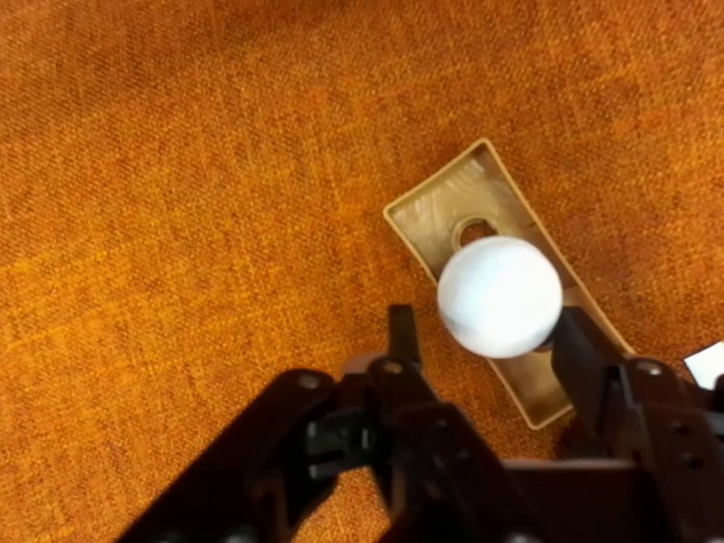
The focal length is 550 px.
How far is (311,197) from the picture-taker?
19.7cm

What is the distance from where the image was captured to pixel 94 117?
0.208 meters

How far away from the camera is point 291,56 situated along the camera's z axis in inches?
7.68

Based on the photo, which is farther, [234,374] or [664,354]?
[234,374]

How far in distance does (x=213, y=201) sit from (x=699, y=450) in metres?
0.167

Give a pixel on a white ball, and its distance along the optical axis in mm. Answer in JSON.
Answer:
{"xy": [498, 293], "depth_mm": 155}

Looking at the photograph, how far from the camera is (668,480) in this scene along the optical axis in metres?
0.080

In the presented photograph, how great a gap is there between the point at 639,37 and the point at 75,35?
197 millimetres

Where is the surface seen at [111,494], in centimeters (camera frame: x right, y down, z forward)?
(-9.6, 8.6, 21.7)

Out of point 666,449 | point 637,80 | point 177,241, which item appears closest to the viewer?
point 666,449

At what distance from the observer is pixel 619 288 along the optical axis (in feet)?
0.602

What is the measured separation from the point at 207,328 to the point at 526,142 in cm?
13.1

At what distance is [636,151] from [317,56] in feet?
0.370

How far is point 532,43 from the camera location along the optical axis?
18.2cm

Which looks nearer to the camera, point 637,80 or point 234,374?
point 637,80

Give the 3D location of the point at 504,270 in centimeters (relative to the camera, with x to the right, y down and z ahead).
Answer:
(4.1, 0.0, 15.6)

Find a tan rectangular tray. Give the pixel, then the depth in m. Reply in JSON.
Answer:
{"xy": [445, 196], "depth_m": 0.188}

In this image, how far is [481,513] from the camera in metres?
0.074

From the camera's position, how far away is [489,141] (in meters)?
0.186
